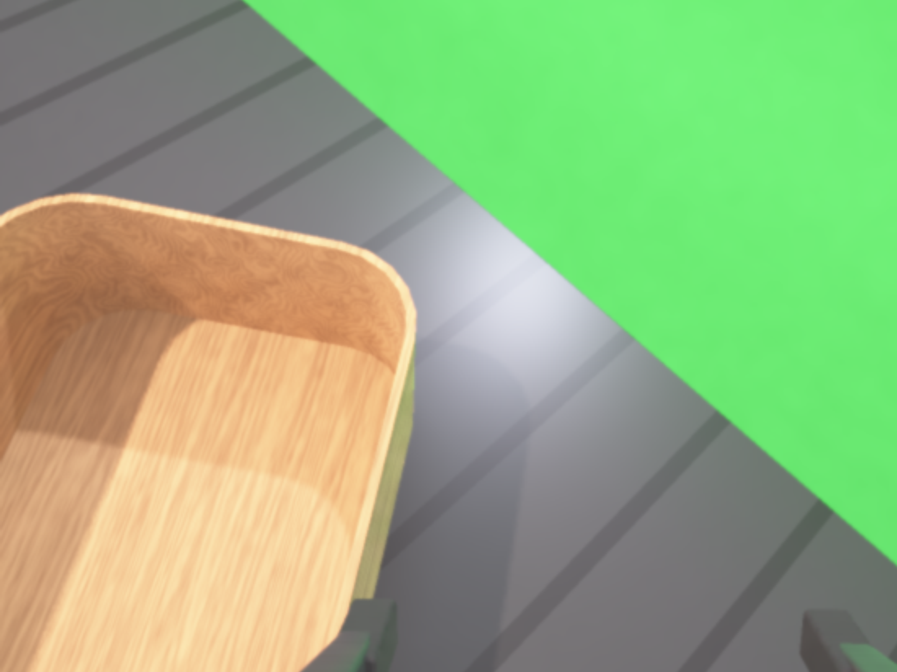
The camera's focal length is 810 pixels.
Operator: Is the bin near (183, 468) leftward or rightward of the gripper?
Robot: left
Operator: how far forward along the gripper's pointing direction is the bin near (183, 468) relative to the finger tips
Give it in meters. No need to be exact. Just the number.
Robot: 0.19
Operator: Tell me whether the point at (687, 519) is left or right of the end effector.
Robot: right
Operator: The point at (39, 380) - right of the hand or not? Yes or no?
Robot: No
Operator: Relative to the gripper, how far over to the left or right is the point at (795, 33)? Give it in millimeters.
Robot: 129 right
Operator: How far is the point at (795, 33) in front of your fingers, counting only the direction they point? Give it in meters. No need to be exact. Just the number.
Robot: 0.36
